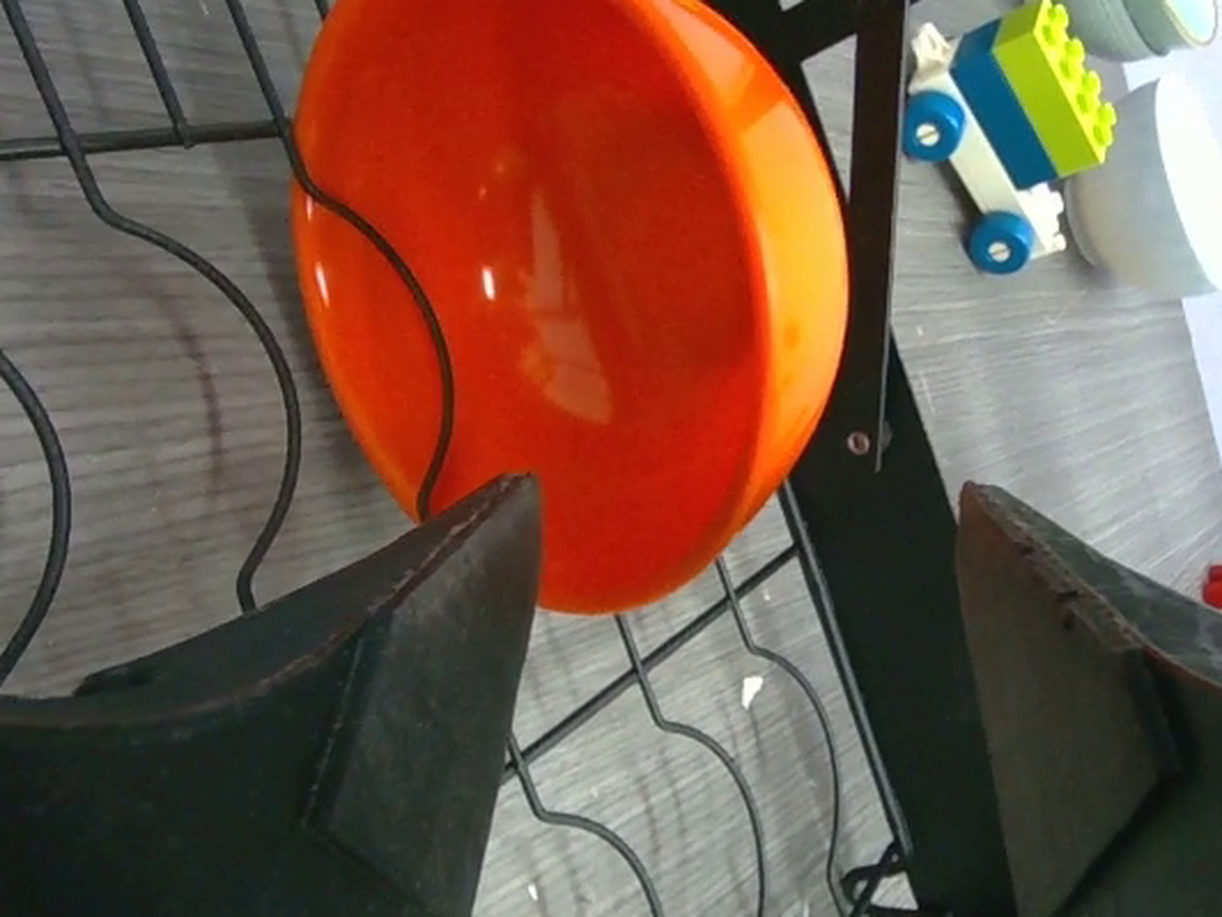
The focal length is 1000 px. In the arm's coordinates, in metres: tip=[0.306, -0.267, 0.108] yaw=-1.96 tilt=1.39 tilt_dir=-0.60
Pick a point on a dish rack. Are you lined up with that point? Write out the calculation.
Dish rack: at (83, 173)
Going straight down, the gripper lands at: (732, 510)
Error right in the picture ≈ -0.078 m
Error up in the picture ≈ 0.058 m
Picture right, in the arm's axes = (cos(yaw), sin(yaw)) = (cos(-1.96), sin(-1.96)) = (-0.379, -0.925)
Picture up, in the arm's axes = (-sin(yaw), cos(yaw)) = (0.925, -0.379)
Move = error right · picture right + error up · picture up = -0.078 · (-0.379, -0.925) + 0.058 · (0.925, -0.379) = (0.083, 0.050) m
Goal = tip + move = (0.306, -0.267) + (0.083, 0.050) = (0.389, -0.217) m
Distance to move = √(0.083² + 0.050²) = 0.097 m
Lined up (within 0.02 m)? 0.097 ≥ 0.02, so no
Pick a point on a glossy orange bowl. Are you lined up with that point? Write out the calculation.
Glossy orange bowl: at (557, 129)
Going straight down, the gripper lands at: (732, 510)
Error right in the picture ≈ -0.019 m
Error up in the picture ≈ 0.075 m
Picture right, in the arm's axes = (cos(yaw), sin(yaw)) = (cos(-1.96), sin(-1.96)) = (-0.379, -0.925)
Picture up, in the arm's axes = (-sin(yaw), cos(yaw)) = (0.925, -0.379)
Move = error right · picture right + error up · picture up = -0.019 · (-0.379, -0.925) + 0.075 · (0.925, -0.379) = (0.077, -0.011) m
Goal = tip + move = (0.306, -0.267) + (0.077, -0.011) = (0.383, -0.278) m
Distance to move = √(0.077² + (-0.011)²) = 0.078 m
Lined up (within 0.02 m)? 0.078 ≥ 0.02, so no
